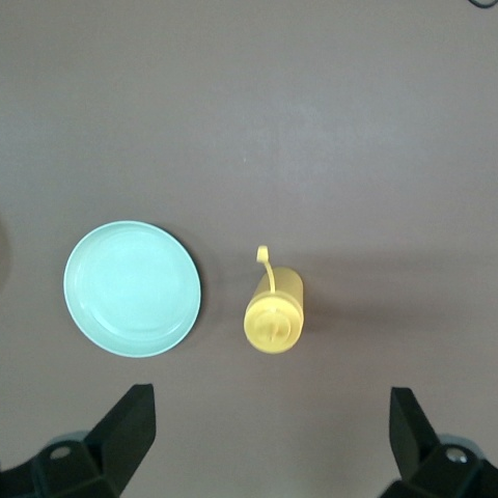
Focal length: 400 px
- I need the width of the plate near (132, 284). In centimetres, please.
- 19.5 cm
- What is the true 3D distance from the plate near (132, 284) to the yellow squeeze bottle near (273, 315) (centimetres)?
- 27.7 cm
